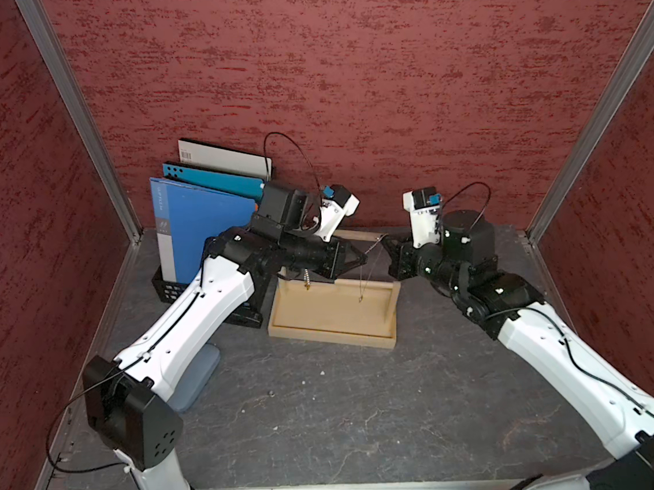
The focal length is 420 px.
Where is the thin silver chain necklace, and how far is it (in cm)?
(362, 284), 93.4 cm
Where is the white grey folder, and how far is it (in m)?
(207, 156), 1.008 m
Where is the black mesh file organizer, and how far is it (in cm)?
(248, 314), 102.5 cm
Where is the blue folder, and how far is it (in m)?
(183, 212), 0.901 m
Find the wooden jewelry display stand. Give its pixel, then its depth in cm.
(361, 313), 104.5 cm
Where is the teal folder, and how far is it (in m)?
(251, 187), 0.934 m
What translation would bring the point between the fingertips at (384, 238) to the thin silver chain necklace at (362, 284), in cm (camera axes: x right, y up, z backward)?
-2.2, -9.0, -16.9
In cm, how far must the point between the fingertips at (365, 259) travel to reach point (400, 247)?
9.5
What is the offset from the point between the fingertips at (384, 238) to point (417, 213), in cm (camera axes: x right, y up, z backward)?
3.8, 3.2, 9.8
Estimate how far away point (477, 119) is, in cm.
98.6
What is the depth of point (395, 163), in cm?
109.2
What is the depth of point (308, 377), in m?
0.946
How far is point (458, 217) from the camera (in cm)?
58.2
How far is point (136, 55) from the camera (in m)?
0.875
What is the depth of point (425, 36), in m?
0.841
